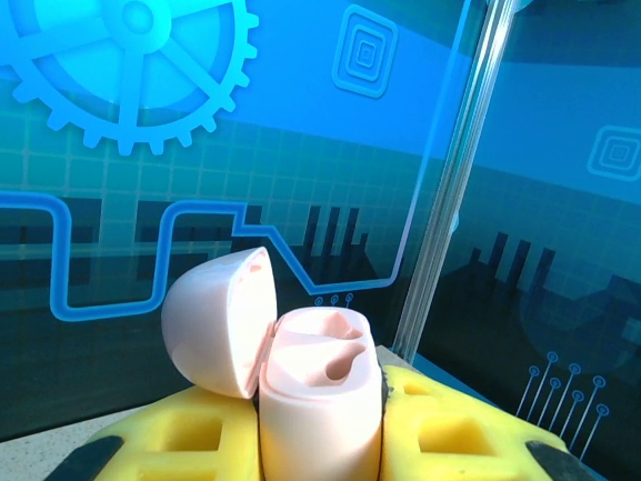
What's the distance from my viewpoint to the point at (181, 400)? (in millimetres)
Approx. 72 mm
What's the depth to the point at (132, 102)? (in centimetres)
Approx. 47.1 cm
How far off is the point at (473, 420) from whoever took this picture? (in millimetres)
Approx. 67 mm
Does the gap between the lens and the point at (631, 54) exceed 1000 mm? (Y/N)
N
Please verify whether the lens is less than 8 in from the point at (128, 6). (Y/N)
N
